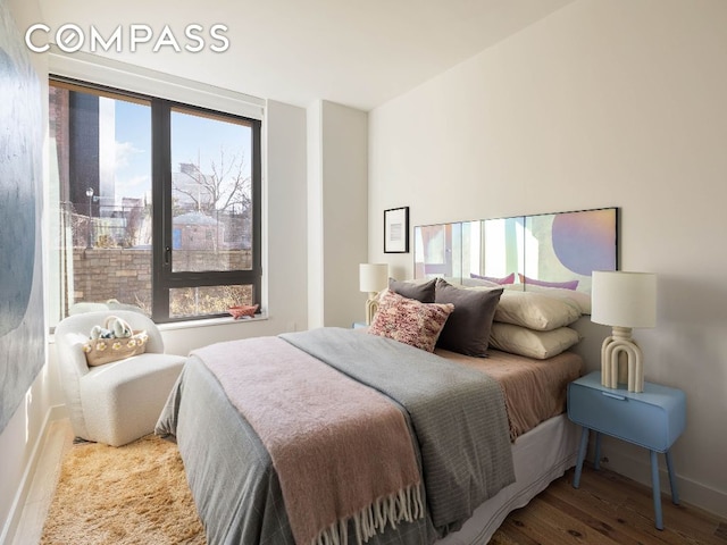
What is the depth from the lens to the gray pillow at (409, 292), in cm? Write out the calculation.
Opposite edges: (388, 288), (435, 289)
Real span parallel to the image plane ≈ 33.2 cm
Apparent span = √((435 − 388)² + (289 − 288)²) = 47 px
Focal length ≈ 370 px
Distance = focal length × real span / apparent span = 370 × 33.2 / 47 = 261.4 cm
